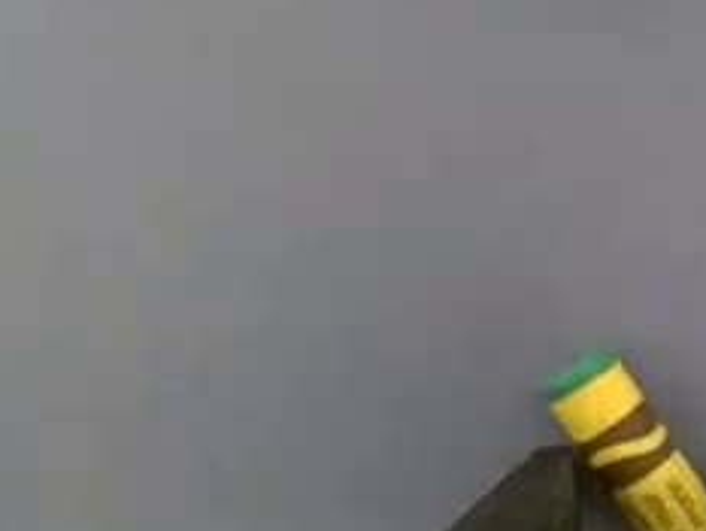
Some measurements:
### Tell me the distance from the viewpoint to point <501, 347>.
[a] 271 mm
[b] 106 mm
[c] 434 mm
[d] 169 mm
[b]

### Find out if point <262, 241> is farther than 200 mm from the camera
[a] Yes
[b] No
[b]

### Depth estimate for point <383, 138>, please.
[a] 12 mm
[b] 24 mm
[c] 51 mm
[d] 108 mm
[d]

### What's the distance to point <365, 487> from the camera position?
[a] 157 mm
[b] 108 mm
[b]

